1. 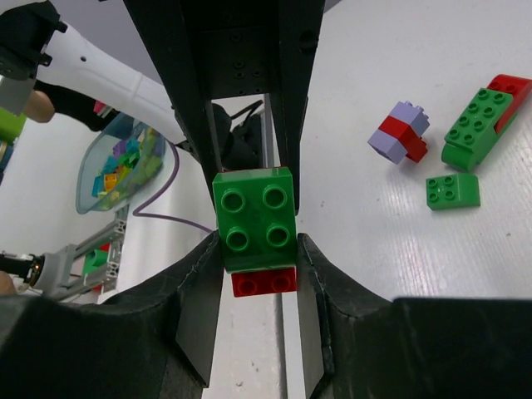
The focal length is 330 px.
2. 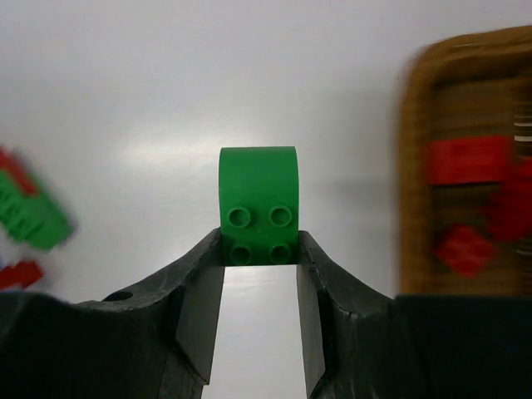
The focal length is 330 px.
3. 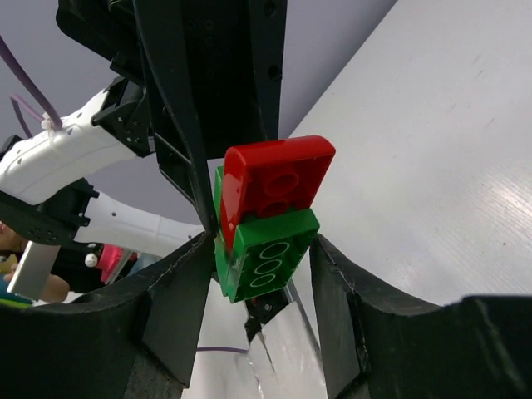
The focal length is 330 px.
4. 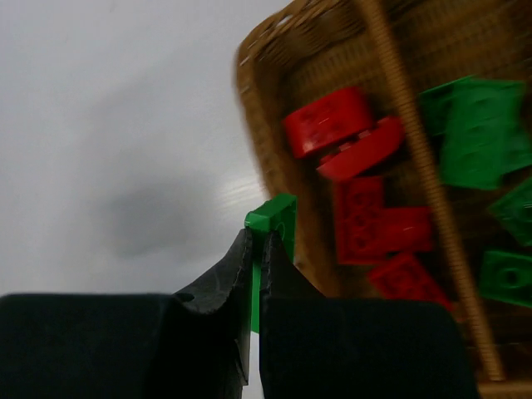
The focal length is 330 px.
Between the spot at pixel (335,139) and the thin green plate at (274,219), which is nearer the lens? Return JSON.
{"answer": "thin green plate at (274,219)"}
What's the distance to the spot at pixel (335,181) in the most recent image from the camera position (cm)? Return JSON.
{"answer_cm": 23.7}
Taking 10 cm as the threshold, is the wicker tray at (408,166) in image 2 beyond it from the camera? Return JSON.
{"answer": true}
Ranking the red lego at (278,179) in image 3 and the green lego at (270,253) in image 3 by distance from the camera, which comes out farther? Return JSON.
{"answer": "green lego"}
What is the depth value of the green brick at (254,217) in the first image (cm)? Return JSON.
{"answer_cm": 13.6}
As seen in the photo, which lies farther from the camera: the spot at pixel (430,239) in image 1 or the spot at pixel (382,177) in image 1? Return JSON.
{"answer": "spot at pixel (382,177) in image 1"}
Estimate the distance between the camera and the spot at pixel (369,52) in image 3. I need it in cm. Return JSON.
{"answer_cm": 65.2}
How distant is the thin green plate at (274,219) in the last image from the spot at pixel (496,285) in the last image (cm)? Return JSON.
{"answer_cm": 16.7}
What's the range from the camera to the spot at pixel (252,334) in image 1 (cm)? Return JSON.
{"answer_cm": 46.4}
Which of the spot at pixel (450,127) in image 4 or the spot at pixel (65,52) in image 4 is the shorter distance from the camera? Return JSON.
{"answer": "spot at pixel (450,127) in image 4"}
